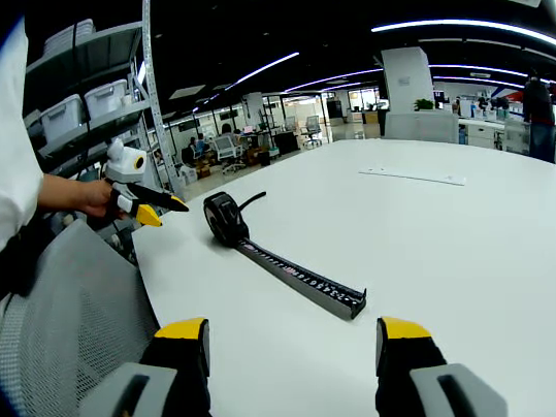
1. Given the point at (187, 229) and the point at (368, 383), return the one farther from the camera.
point at (187, 229)
2. Camera-to-point at (319, 202) range in centimeters? Digits only.
45
3. Is distance camera to the point at (307, 232) smaller than 70 cm? True or false?
true
4. ok so the point at (220, 95) and the point at (144, 276), which one is further away from the camera in this shot
point at (220, 95)
5. Between the point at (368, 383) and the point at (307, 232), what's the distance in centimeters? Digits only.
25
6. depth of the point at (374, 169)
[centimeters] Digits only.
57
7. Next, the distance between the point at (220, 95) and the point at (319, 202). [centimeters] Digits only.
602
